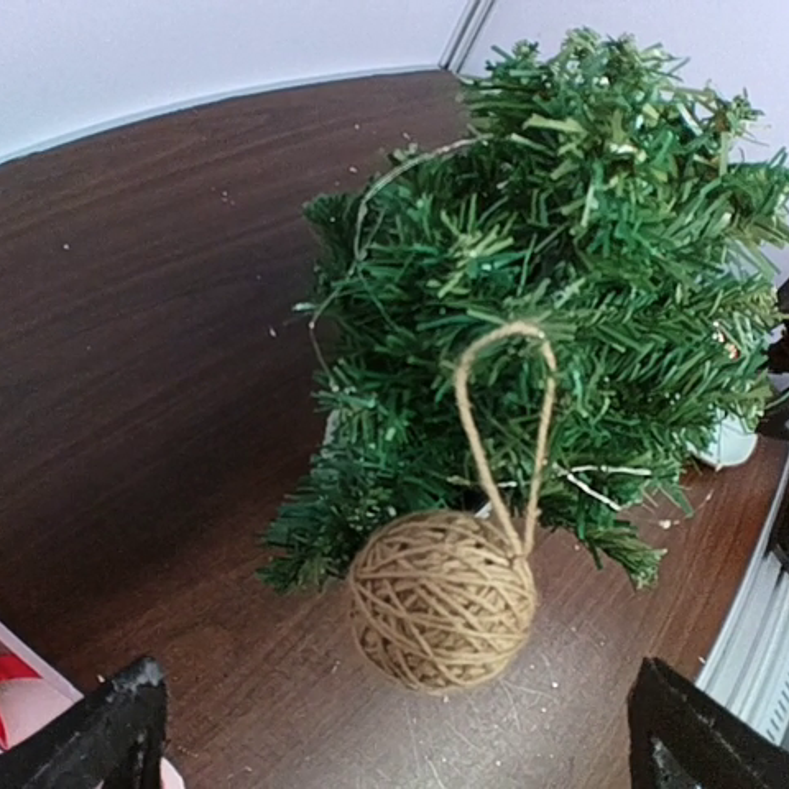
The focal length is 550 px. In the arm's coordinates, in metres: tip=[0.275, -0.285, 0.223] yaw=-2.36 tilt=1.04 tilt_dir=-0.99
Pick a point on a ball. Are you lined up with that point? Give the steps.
Ball: at (442, 592)
Spot straight below the gripper: (271, 714)
Error right in the picture ~ 0.019 m
Error up in the picture ~ 0.028 m
Picture right, in the arm's axes = (cos(yaw), sin(yaw)) = (cos(-2.36), sin(-2.36)) = (-0.710, -0.704)
Picture up, in the arm's axes = (-sin(yaw), cos(yaw)) = (0.704, -0.710)
Move = error right * picture right + error up * picture up = 0.019 * (-0.710, -0.704) + 0.028 * (0.704, -0.710) = (0.006, -0.033) m
Target = tip + move = (0.275, -0.285) + (0.006, -0.033) = (0.281, -0.318) m
Distance to move = sqrt(0.006**2 + (-0.033)**2) = 0.034 m
Lined up (within 0.02 m)? 0.034 >= 0.02, so no
